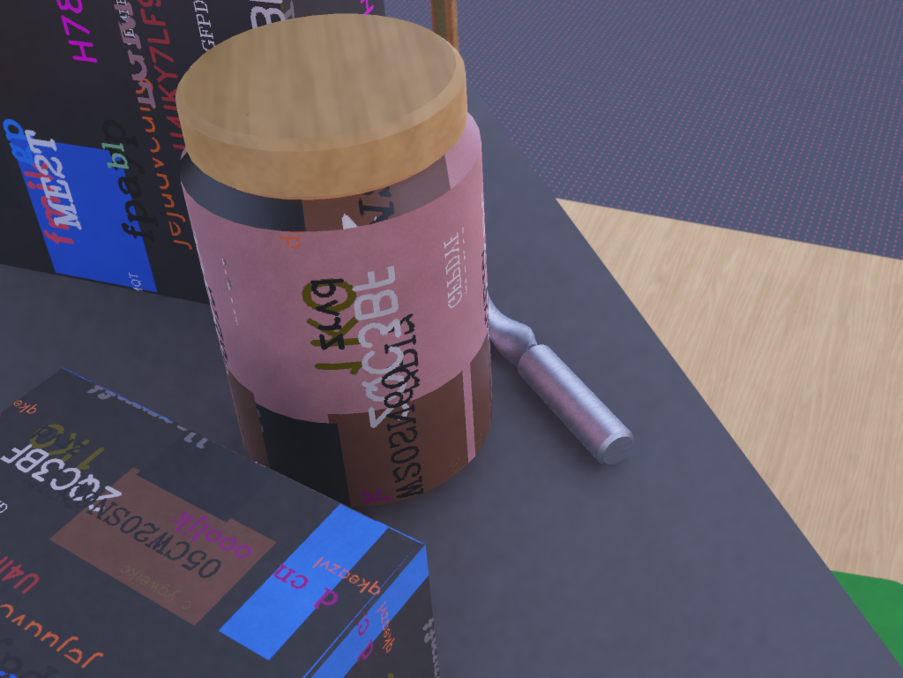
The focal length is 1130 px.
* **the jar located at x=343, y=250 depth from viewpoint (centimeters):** 25
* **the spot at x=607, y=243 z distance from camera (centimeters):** 91
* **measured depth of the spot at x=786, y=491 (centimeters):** 69
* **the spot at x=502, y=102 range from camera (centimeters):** 238
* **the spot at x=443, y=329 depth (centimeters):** 27
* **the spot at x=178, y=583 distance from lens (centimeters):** 21
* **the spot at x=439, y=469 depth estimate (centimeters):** 30
